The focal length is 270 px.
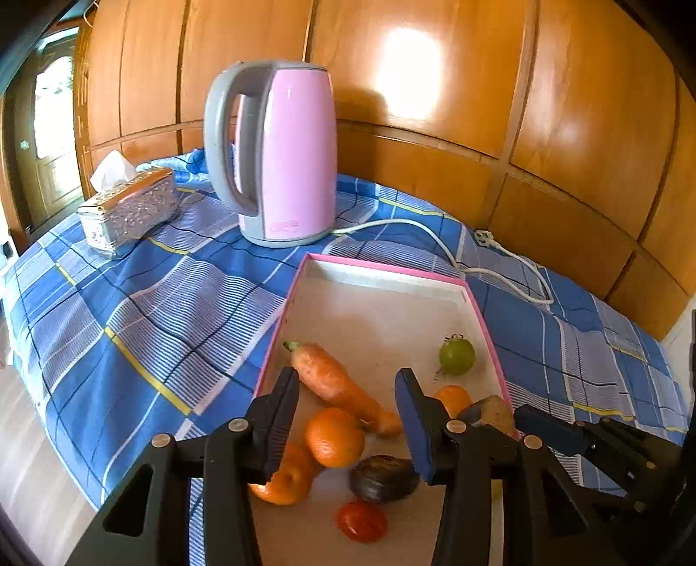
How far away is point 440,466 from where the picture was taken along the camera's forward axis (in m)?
0.063

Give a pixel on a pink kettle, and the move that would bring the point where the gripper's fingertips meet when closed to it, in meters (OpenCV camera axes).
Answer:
[291, 152], offset (-0.060, -0.204, 0.132)

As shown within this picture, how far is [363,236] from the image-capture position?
14.43 inches

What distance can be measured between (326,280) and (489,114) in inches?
15.42

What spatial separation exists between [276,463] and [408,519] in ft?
0.398

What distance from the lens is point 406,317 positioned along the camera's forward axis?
0.268m

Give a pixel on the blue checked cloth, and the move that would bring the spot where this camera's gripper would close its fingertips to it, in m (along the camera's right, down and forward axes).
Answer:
(152, 327), offset (-0.192, -0.011, 0.085)

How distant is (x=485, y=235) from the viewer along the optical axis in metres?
0.438

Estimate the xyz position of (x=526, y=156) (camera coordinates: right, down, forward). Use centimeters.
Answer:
(31.2, -25.3, 33.2)

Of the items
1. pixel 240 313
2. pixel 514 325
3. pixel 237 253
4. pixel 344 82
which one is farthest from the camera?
pixel 344 82

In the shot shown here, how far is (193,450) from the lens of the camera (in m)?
0.067

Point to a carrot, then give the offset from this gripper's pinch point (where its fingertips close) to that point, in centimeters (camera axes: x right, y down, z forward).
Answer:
[335, 383], offset (-0.7, 2.0, 4.5)

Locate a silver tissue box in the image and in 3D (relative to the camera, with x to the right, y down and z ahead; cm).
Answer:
[130,209], at (-32.8, -14.4, 29.0)

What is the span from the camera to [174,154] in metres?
0.542

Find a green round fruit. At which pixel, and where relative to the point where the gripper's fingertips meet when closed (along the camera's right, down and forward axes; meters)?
(457, 356), offset (0.094, 0.010, 0.078)

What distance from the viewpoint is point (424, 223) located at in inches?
17.35

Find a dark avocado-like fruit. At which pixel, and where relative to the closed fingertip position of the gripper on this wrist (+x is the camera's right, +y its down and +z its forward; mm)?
[385,476], offset (22, 60, -7)

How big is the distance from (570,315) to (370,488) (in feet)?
1.381

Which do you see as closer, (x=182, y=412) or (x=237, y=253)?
(x=182, y=412)

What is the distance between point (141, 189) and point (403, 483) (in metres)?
0.482

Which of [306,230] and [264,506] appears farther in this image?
[306,230]

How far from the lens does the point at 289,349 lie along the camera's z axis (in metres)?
0.205

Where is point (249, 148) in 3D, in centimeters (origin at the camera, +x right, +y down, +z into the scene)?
(-10.6, -17.1, 24.7)
